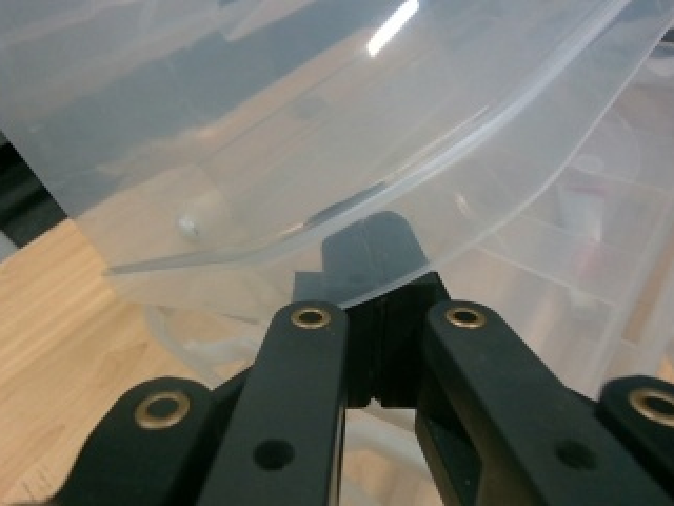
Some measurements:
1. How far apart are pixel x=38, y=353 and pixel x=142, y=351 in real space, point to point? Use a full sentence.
The Euclidean distance from pixel x=38, y=353 to pixel x=142, y=351 measures 3.0 in.
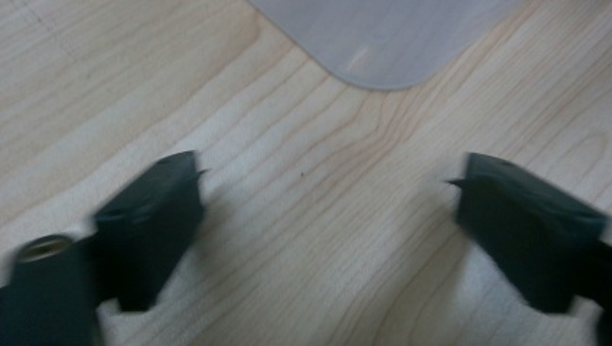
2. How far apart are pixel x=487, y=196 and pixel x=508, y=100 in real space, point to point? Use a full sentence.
The Euclidean distance from pixel x=487, y=196 to pixel x=508, y=100 measures 2.4 in.
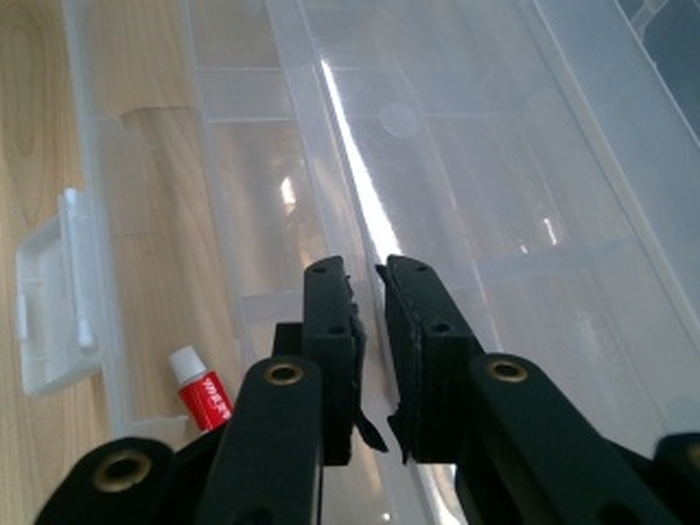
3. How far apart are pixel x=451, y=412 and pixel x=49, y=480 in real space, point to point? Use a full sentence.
The Euclidean distance from pixel x=451, y=412 to pixel x=49, y=480 measures 8.6 in.
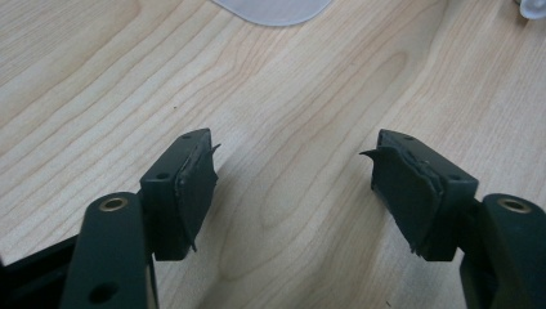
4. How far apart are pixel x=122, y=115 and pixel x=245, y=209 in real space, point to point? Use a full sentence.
The Euclidean distance from pixel x=122, y=115 to pixel x=245, y=209 measures 2.6 in.
